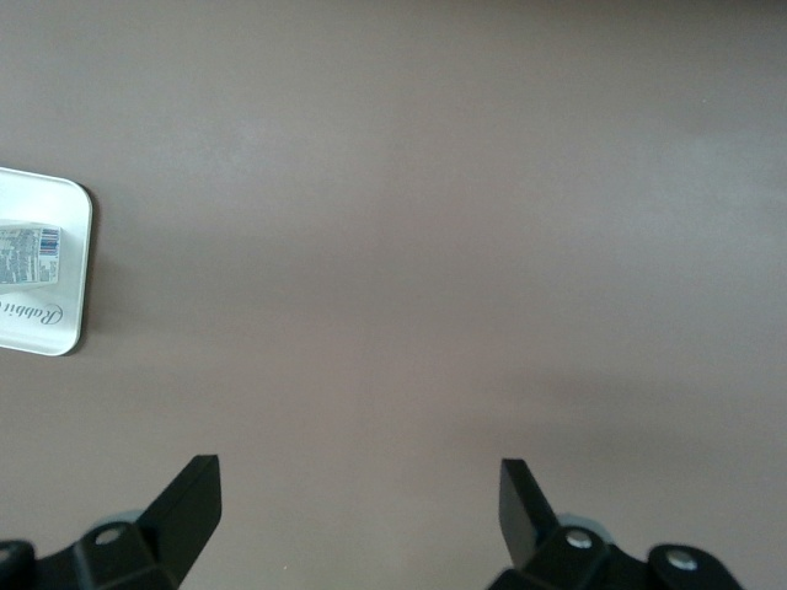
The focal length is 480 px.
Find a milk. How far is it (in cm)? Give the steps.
Position in the image: (26, 253)
Edges: (30, 223), (30, 288)
Size in pixels = 288 - 223 = 65 px
True size ≈ 7.6 cm
Distance from the camera = focal length · true size / size in pixels = 480 · 7.6 / 65 = 56.1 cm
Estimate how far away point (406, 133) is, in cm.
56.0
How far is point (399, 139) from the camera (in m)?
0.561
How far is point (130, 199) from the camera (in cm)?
57.8
